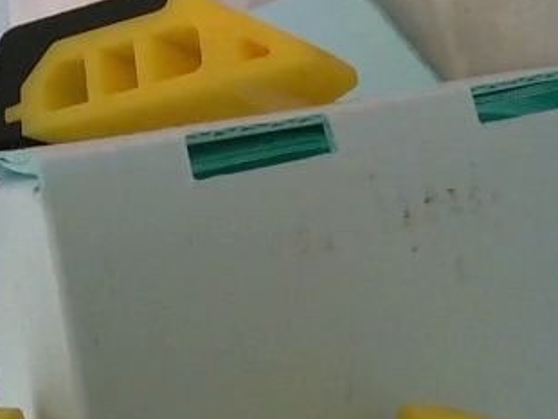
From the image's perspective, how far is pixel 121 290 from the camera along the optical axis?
80 mm

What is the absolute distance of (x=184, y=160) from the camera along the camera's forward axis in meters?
0.083

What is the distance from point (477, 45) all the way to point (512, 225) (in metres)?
0.055

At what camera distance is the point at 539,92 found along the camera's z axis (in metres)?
0.115

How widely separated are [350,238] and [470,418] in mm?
26

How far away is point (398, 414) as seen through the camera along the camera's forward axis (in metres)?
0.091

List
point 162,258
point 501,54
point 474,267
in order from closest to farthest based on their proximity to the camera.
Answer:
point 162,258, point 474,267, point 501,54

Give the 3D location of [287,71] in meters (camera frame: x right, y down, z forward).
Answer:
(0.001, -0.025, 0.127)

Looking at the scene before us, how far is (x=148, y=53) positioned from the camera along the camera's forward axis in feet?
0.442

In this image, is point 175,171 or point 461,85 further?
point 461,85

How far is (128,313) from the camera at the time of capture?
81 millimetres

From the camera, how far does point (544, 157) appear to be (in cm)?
11.6

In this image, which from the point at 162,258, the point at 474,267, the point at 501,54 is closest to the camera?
the point at 162,258

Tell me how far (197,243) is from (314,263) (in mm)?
17

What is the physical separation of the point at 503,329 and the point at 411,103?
0.039m

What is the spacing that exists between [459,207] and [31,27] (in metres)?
0.095

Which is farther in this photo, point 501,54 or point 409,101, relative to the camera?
point 501,54

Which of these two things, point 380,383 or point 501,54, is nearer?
point 380,383

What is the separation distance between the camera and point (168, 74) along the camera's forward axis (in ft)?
0.445

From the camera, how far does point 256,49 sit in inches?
5.12

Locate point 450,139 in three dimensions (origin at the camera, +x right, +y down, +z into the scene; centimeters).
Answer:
(2.5, -1.0, 10.5)

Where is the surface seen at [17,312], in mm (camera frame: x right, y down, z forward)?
(-36, 14, 94)

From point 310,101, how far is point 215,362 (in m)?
0.063
